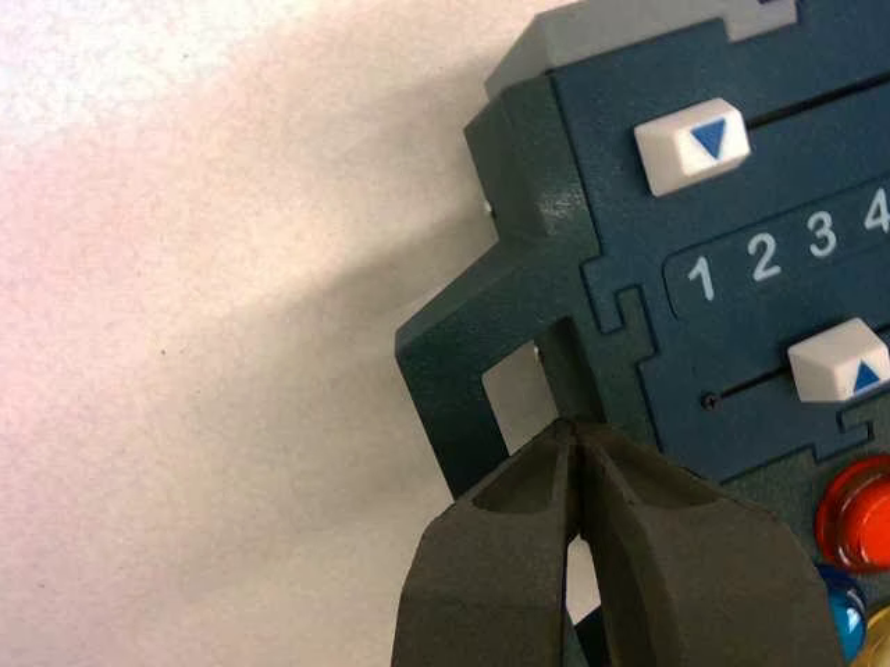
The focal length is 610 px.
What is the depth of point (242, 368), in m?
0.200
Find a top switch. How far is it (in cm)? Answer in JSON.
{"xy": [691, 142], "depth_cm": 11.1}
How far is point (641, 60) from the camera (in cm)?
12.0
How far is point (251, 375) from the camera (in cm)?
20.1
